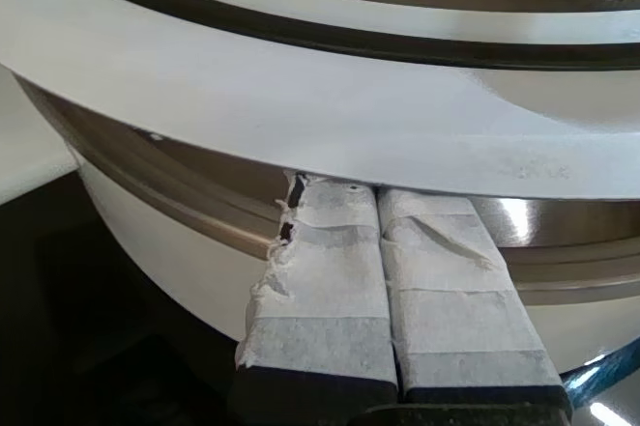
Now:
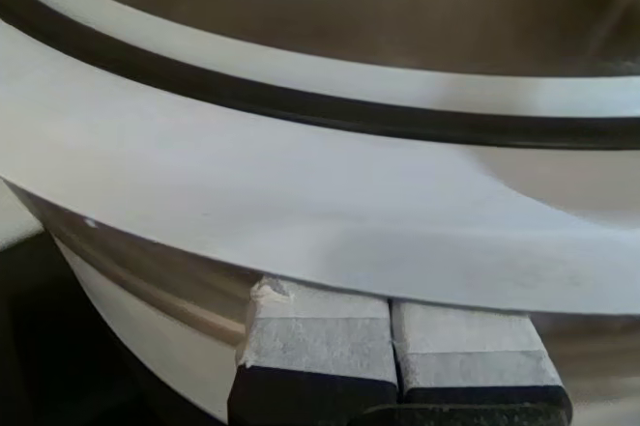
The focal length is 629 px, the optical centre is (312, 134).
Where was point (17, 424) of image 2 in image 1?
[54, 352]
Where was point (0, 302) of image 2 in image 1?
[30, 245]
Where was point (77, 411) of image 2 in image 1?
[109, 340]
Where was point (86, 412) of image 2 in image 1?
[117, 341]
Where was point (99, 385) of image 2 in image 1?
[127, 318]
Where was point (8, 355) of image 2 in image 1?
[41, 292]
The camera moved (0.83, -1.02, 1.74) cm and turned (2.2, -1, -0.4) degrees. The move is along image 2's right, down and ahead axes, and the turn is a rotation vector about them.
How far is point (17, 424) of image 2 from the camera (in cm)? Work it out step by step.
Match in image 1: (54, 352)
Lens distortion: small
Corrected for the turn = (54, 352) rotated by (-2.2, 1, 0.4) degrees = (62, 376)
Parallax in y = 376 - 424 = -48 px
Pixels from centre = 376 - 134 = 242 px
Depth = (focal length * move down - pixels from centre * move ahead) / parallax = (629 * (-1.02) - 242 * 1.74) / (-48) = (-641.58 - 421.08) / (-48) = -1062.66 / (-48) = 22.1 cm
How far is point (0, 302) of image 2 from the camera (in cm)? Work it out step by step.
Match in image 1: (30, 245)
Lens distortion: small
Corrected for the turn = (30, 245) rotated by (-2.2, 1, 0.4) degrees = (40, 267)
Parallax in x = 40 - 0 = 40 px
Pixels from centre = 40 - 312 = -272 px
Depth = (focal length * move right - pixels from centre * move ahead) / parallax = (629 * 0.83 - (-272) * 1.74) / 40 = (522.07 - (-473.28)) / 40 = 995.35 / 40 = 24.9 cm
